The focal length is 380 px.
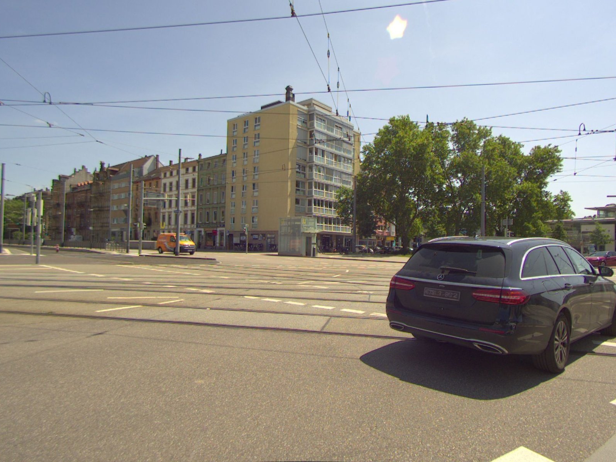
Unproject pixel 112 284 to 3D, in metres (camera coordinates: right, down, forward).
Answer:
(-5.43, 1.44, 10.50)

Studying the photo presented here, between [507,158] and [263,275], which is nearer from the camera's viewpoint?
[263,275]

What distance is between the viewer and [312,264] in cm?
2248

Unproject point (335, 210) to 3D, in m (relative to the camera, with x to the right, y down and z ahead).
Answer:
(4.12, -2.90, 56.43)

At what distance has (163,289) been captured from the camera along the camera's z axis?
31.6ft

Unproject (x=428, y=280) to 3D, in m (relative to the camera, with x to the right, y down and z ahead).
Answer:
(1.24, 0.49, 3.91)

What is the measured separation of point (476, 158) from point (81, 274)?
5035 cm

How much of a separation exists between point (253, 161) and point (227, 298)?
57458 millimetres

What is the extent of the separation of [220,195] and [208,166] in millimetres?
6240

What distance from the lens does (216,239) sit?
70098mm

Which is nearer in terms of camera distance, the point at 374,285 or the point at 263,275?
the point at 374,285

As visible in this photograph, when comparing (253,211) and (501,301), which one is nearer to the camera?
(501,301)

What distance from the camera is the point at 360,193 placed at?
58.8 metres

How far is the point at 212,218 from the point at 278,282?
203 ft

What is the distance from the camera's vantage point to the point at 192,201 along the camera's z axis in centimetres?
7537

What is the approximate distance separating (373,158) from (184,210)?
1640 inches

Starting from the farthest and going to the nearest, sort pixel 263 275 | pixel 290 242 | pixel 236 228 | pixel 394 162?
pixel 236 228
pixel 394 162
pixel 290 242
pixel 263 275

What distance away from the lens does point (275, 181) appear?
198 ft

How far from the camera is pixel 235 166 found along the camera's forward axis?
66.8 m

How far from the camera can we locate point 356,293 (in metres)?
9.98

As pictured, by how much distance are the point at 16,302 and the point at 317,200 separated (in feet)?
190

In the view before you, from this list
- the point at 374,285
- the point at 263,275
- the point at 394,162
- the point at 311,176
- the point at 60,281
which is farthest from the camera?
the point at 311,176

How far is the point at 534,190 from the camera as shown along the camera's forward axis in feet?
176
